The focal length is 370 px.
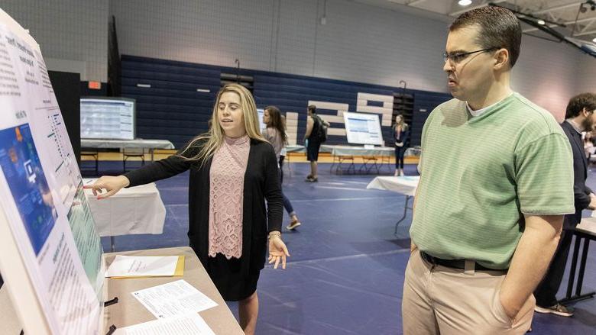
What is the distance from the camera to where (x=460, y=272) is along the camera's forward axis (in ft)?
4.05

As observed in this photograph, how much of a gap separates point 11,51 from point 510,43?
1207 mm

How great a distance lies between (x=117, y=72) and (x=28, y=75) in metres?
11.0

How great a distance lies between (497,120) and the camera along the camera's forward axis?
3.78ft

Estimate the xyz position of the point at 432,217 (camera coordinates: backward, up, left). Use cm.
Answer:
(-128, -17, -46)

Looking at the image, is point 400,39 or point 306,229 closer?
point 306,229

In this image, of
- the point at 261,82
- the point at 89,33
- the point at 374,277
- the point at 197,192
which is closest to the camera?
the point at 197,192

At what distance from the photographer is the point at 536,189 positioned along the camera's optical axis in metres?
1.06

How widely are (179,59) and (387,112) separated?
24.5 ft

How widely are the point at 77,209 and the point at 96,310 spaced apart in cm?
21

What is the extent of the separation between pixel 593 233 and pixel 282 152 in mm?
4550

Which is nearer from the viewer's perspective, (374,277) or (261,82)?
(374,277)

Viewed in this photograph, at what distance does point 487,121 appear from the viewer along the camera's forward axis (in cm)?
118

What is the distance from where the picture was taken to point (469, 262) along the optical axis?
1.21m

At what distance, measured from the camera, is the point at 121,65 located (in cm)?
991

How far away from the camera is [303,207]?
5746mm

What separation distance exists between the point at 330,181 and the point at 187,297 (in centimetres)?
711

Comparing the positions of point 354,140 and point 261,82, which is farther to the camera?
point 261,82

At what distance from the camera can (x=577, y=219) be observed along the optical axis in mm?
2732

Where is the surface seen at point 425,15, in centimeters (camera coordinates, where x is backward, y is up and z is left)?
(-1388, 564, -475)

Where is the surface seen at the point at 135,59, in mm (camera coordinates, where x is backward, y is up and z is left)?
(-10047, 2891, 4357)

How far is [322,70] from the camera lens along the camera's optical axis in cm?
1276

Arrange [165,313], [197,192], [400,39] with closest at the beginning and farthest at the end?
[165,313] < [197,192] < [400,39]
